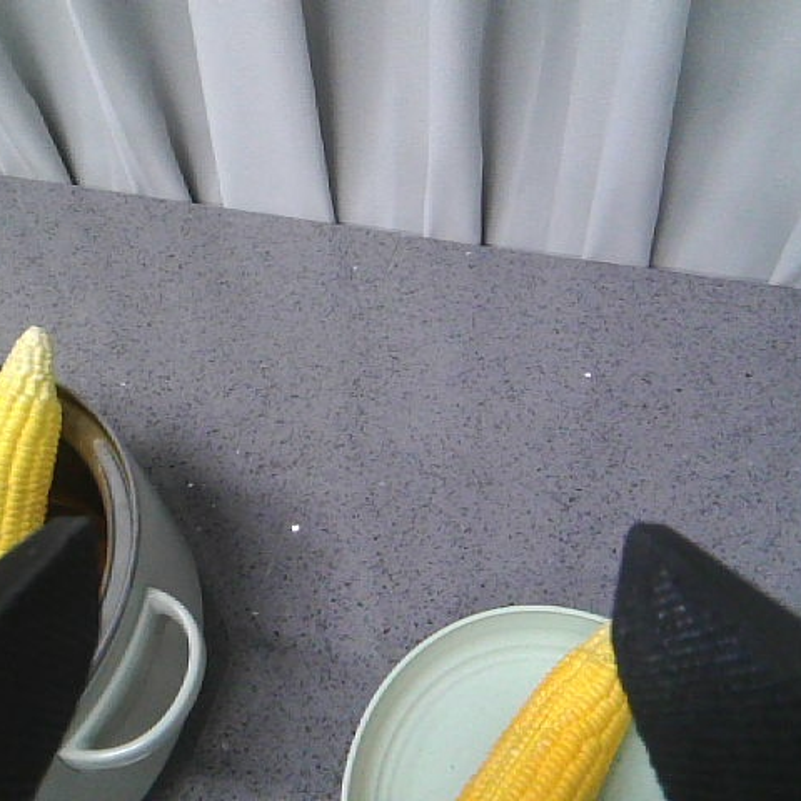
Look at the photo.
**Question:** In this image, should the gripper shift left or right to narrow the gap between itself and the green plate seen at (x=449, y=700)?
**Answer:** right

**Question:** If the gripper's fingertips can go 10 centimetres, is the corn close enough to reach in a straight line?
**Answer:** no

**Question:** If the gripper were moved 50 centimetres forward, would its fingertips stop short of the green plate seen at (x=449, y=700)?
**Answer:** no

